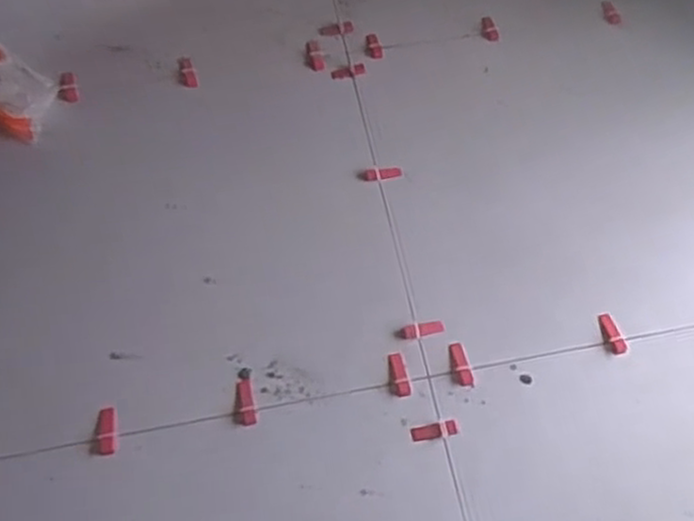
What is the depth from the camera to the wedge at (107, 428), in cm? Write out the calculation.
Edges: (106, 407), (106, 456)
Actual span parallel to the image plane ≈ 8.1 cm
Apparent span = 456 − 407 = 49 px
Focal length ≈ 740 px
Distance from the camera = focal length × actual span / apparent span = 740 × 8.1 / 49 = 122.3 cm
